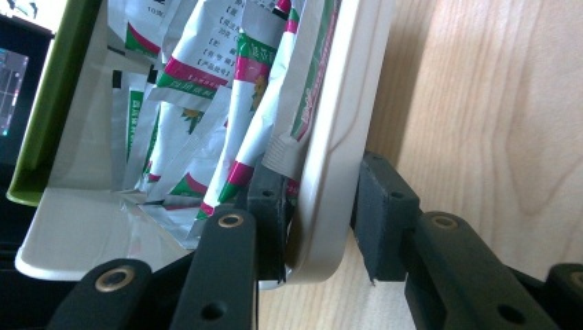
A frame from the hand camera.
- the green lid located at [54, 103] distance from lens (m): 0.148
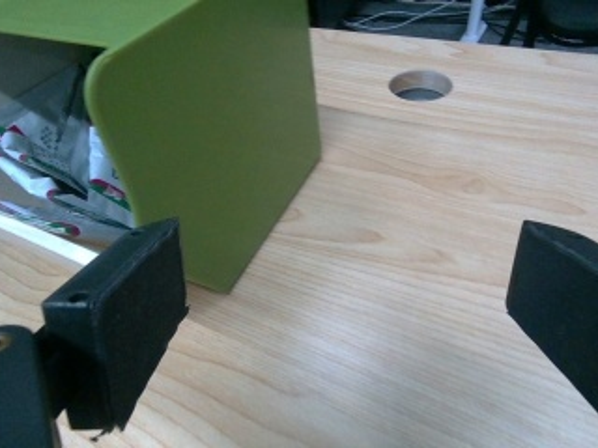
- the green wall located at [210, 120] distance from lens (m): 0.161
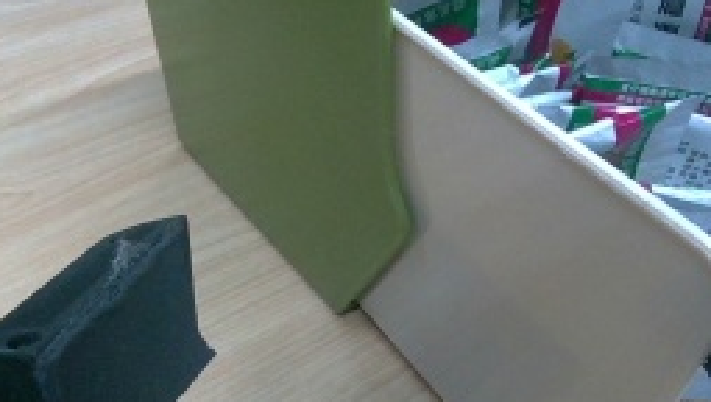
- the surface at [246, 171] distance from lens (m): 0.219
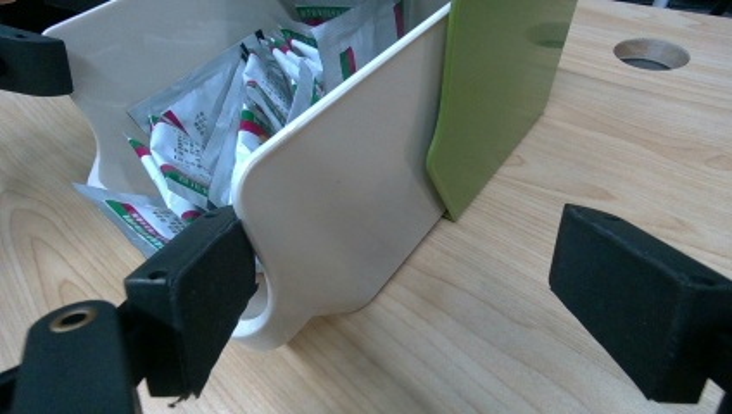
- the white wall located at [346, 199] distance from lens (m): 0.100
